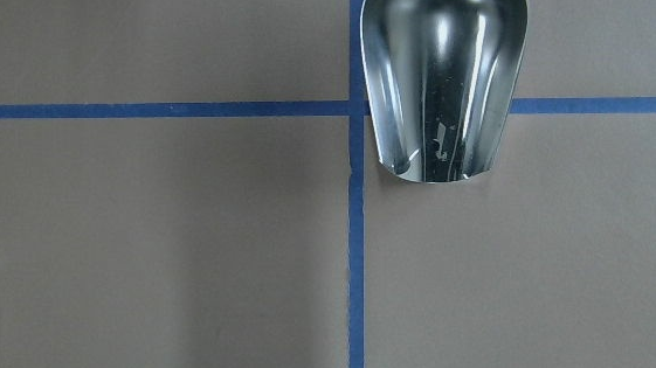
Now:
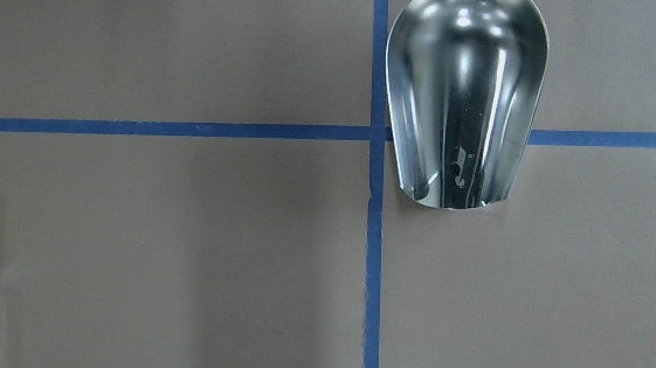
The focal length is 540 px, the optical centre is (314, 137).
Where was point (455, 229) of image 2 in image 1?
[439, 204]
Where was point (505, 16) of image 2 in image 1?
out of view
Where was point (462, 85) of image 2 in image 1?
[441, 55]
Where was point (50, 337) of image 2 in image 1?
[30, 326]
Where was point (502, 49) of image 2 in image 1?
[481, 15]
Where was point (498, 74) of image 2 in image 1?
[478, 41]
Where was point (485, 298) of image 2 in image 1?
[471, 273]
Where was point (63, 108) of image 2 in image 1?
[32, 92]
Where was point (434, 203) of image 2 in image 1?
[415, 178]
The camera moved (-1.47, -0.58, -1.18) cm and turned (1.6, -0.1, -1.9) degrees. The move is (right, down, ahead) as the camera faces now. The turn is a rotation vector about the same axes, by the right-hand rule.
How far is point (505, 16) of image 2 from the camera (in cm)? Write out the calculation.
In image 1: out of view, so can't triangulate
Estimated depth ≈ 32.7 cm
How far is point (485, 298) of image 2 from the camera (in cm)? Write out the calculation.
In image 1: (471, 273)
Lens distortion: small
With the camera's turn undone = (471, 273) rotated by (-1.6, 0.1, 1.9) degrees = (468, 294)
Shift in x = 468 - 485 = -17 px
Pixels from centre = 468 - 314 = 154 px
Depth = (focal length × move right - pixels from centre × move ahead) / shift = (540 × (-1.47) - 154 × (-1.18)) / (-17) = (-793.8 - (-181.72)) / (-17) = -612.08 / (-17) = 36.0 cm
